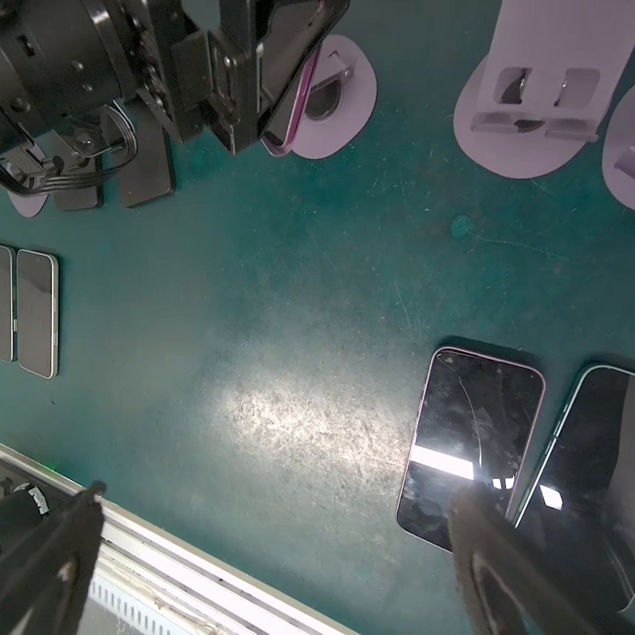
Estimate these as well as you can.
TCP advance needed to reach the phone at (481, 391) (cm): 14
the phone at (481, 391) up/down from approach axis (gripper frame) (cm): 8 down
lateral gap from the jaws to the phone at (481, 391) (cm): 15 right
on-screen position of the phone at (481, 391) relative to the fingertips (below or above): above
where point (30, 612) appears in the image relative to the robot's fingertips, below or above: below
